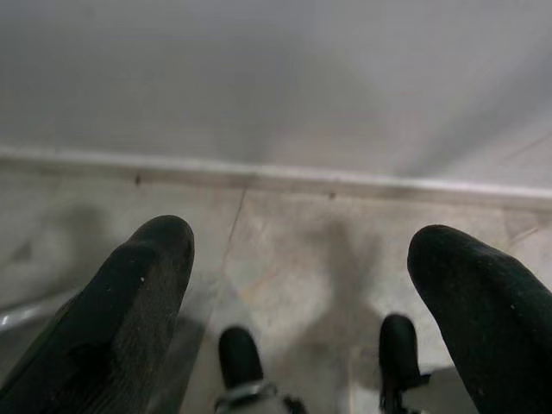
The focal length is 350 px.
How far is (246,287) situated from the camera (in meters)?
0.672

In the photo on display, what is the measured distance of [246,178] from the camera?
0.646 meters

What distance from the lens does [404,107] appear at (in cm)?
40.8

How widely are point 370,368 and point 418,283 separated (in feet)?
2.078

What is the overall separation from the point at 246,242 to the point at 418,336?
14.91 inches

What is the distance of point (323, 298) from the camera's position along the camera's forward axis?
2.229ft

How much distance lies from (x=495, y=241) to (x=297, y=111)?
0.567 meters

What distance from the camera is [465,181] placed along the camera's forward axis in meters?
0.632

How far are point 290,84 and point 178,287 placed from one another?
326 millimetres

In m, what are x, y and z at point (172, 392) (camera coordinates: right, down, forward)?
(-0.184, 0.309, 0.592)

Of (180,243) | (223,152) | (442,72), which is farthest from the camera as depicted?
(223,152)

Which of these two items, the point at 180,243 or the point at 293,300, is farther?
the point at 293,300

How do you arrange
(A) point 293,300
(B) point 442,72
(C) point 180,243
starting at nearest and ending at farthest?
(C) point 180,243, (B) point 442,72, (A) point 293,300

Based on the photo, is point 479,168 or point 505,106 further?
point 479,168

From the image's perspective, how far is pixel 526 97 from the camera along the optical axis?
1.241 feet

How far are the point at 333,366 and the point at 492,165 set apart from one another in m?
0.444

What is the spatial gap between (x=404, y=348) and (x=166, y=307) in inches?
25.48

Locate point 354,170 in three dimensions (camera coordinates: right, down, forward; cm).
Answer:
(12.5, -6.5, 59.6)

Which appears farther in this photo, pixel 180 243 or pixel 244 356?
pixel 244 356

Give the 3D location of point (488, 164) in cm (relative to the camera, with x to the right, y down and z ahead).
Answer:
(33.0, -7.1, 55.8)

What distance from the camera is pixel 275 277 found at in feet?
2.236

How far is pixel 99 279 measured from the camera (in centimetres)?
6.6

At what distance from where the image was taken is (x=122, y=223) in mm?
657
